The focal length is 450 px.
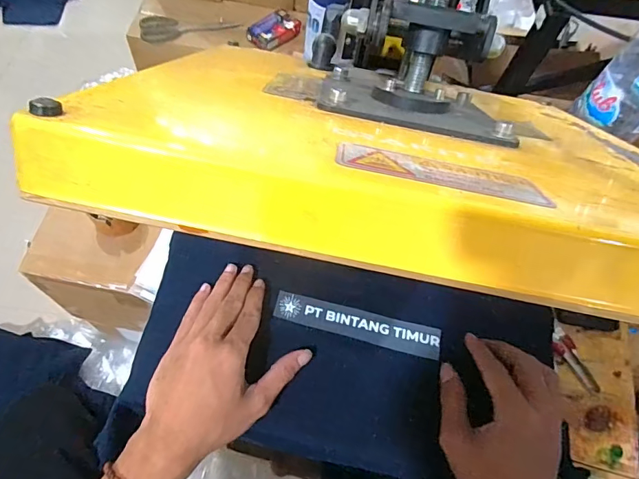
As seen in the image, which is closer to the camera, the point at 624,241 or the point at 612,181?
the point at 624,241

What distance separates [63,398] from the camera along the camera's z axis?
109.0cm

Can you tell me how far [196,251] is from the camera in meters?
0.446

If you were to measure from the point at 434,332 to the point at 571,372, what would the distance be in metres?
0.256

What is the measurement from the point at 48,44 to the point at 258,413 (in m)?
1.808

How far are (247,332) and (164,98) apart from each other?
22.4 cm

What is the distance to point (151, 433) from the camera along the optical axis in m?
0.352

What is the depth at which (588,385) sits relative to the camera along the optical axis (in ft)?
1.897

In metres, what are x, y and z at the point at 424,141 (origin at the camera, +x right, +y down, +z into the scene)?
(0.060, -0.057, 0.264)

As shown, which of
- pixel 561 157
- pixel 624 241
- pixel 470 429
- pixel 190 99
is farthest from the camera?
pixel 470 429

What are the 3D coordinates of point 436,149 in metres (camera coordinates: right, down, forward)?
(0.065, -0.050, 0.256)

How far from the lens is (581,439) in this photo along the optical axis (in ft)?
1.798

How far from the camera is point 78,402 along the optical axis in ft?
3.615

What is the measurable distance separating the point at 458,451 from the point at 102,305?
2.321ft

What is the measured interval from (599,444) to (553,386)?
249 mm

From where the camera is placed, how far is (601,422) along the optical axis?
0.559 meters

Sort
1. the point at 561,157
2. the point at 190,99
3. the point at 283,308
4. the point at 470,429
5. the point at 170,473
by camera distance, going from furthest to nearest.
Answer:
the point at 283,308 > the point at 470,429 > the point at 170,473 > the point at 561,157 > the point at 190,99

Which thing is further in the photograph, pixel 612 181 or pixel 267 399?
pixel 267 399

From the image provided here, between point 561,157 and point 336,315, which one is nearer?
point 561,157

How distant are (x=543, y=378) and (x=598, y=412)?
25.0cm

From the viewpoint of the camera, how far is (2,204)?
204.1cm

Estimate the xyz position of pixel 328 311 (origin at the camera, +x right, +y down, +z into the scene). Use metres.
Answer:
(0.008, 0.071, 0.443)

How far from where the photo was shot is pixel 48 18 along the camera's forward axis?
163.9 centimetres
